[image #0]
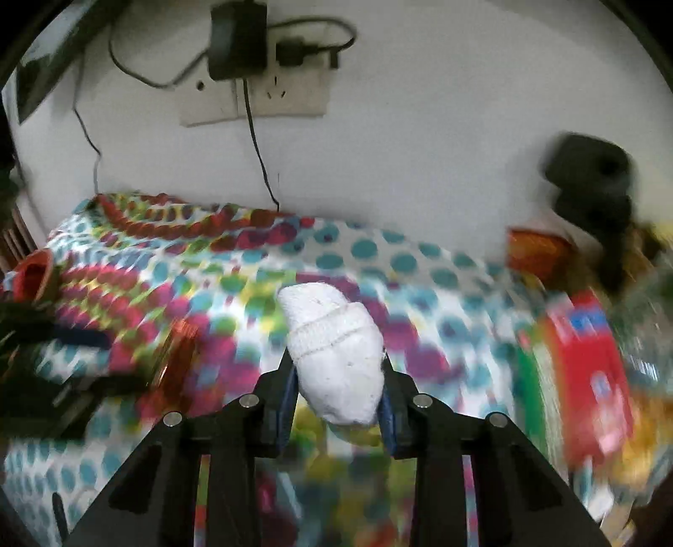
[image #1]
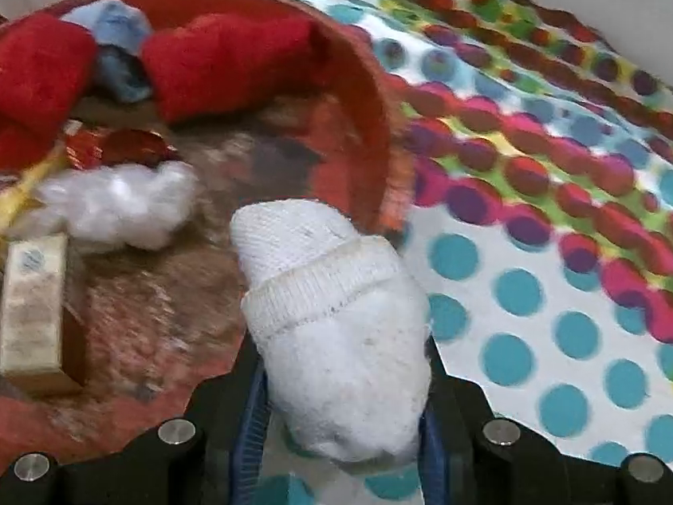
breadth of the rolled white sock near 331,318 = 3.7 cm
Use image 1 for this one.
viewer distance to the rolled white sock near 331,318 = 9.8 cm
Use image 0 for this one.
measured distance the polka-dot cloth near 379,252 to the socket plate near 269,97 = 17.7 cm
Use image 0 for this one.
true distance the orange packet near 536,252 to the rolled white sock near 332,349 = 24.7 cm
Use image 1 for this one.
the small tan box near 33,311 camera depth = 16.3 cm
